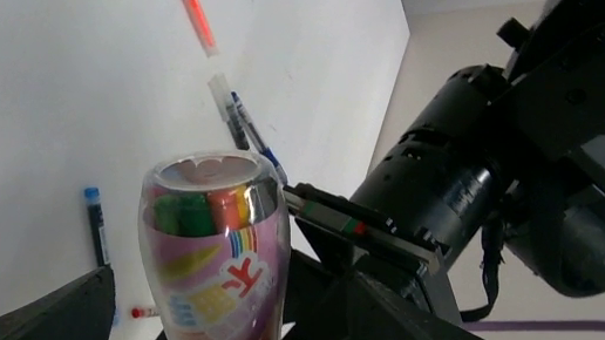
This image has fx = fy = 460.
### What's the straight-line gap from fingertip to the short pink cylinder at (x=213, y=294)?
1.1 cm.

